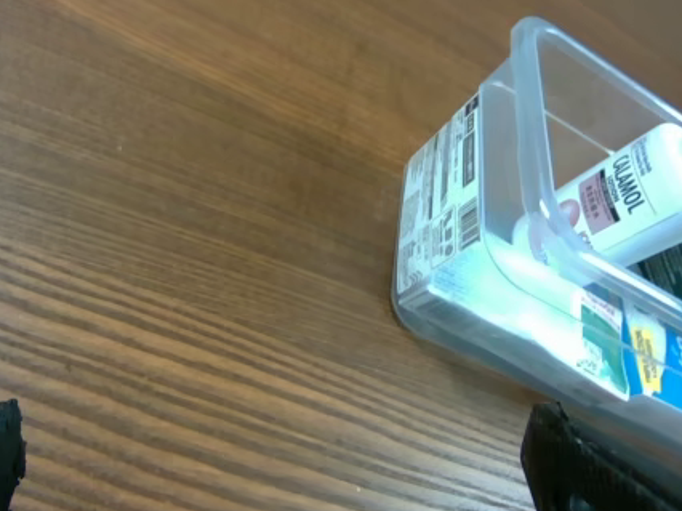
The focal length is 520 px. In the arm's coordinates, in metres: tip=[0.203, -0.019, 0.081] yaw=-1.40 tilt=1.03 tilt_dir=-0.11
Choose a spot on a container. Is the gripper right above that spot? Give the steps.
Container: at (569, 324)
Spot straight below the gripper: (148, 475)
Offset right in the picture ≈ 0.179 m
Offset up in the picture ≈ 0.071 m
Picture right, in the arm's axes = (cos(yaw), sin(yaw)) = (cos(-1.40), sin(-1.40)) = (0.170, -0.985)
Picture up, in the arm's axes = (-sin(yaw), cos(yaw)) = (0.985, 0.170)
Move = offset right · picture right + offset up · picture up = 0.179 · (0.170, -0.985) + 0.071 · (0.985, 0.170) = (0.100, -0.164) m
Target = tip + move = (0.203, -0.019) + (0.100, -0.164) = (0.303, -0.183) m
Length of the move = √(0.100² + (-0.164)²) = 0.192 m
Lined up (within 0.02 m)? 0.192 ≥ 0.02, so no
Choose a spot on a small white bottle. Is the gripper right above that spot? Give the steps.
Small white bottle: at (647, 201)
Spot straight below the gripper: (148, 475)
Offset right in the picture ≈ 0.189 m
Offset up in the picture ≈ 0.115 m
Picture right, in the arm's axes = (cos(yaw), sin(yaw)) = (cos(-1.40), sin(-1.40)) = (0.170, -0.985)
Picture up, in the arm's axes = (-sin(yaw), cos(yaw)) = (0.985, 0.170)
Move = offset right · picture right + offset up · picture up = 0.189 · (0.170, -0.985) + 0.115 · (0.985, 0.170) = (0.145, -0.167) m
Target = tip + move = (0.203, -0.019) + (0.145, -0.167) = (0.348, -0.186) m
Length of the move = √(0.145² + (-0.167)²) = 0.221 m
Lined up (within 0.02 m)? 0.221 ≥ 0.02, so no
